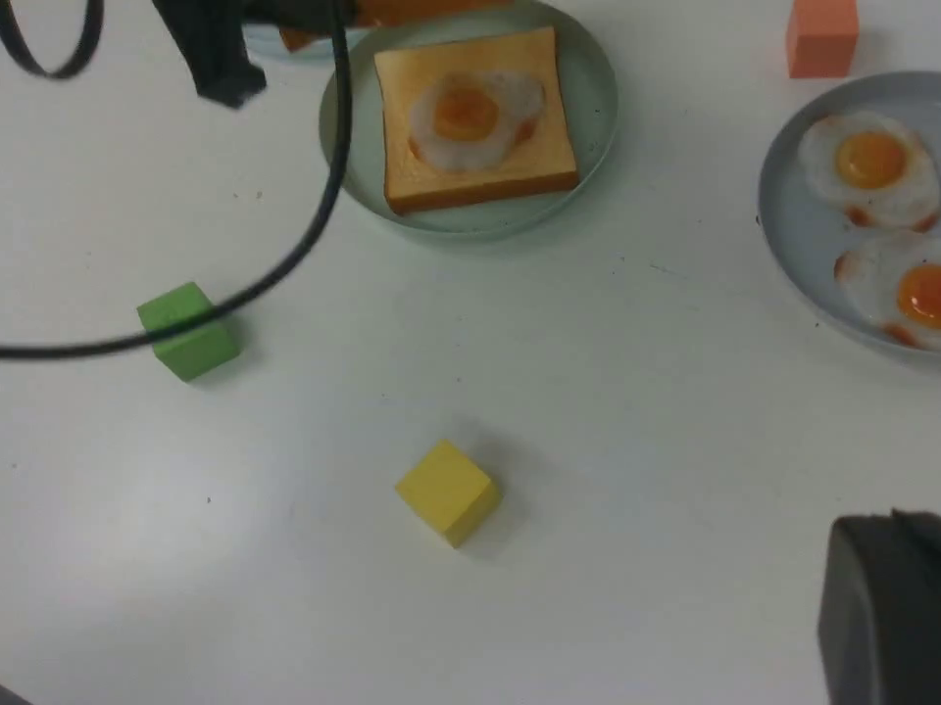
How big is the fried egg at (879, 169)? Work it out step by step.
Real size ≈ 7.5 cm
Edges: (801, 163), (936, 175)
Size in pixels = √((936 - 801)² + (175 - 163)²) = 136 px
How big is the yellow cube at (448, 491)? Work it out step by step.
Real size ≈ 4.4 cm
Edges: (418, 463), (481, 522)
Size in pixels = √((481 - 418)² + (522 - 463)²) = 86 px
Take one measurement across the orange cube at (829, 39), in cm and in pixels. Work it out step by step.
Real size ≈ 4.1 cm
Edges: (786, 39), (857, 39)
Size in pixels = 857 - 786 = 71 px
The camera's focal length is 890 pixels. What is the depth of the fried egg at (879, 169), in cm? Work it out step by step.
Depth = focal length · real size / size in pixels = 890 · 7.5 / 136 = 49.1 cm
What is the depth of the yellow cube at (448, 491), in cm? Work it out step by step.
Depth = focal length · real size / size in pixels = 890 · 4.4 / 86 = 45.5 cm
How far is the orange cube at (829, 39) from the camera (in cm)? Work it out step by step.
Depth = focal length · real size / size in pixels = 890 · 4.1 / 71 = 51.4 cm
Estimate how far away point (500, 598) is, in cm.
44.2
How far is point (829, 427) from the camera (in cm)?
46.5
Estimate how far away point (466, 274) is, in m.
0.521
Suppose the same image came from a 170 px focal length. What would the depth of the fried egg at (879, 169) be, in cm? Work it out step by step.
Depth = focal length · real size / size in pixels = 170 · 7.5 / 136 = 9.4 cm
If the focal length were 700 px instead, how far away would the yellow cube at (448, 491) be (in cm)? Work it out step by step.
Depth = focal length · real size / size in pixels = 700 · 4.4 / 86 = 35.8 cm
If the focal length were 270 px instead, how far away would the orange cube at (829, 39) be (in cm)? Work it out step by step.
Depth = focal length · real size / size in pixels = 270 · 4.1 / 71 = 15.6 cm
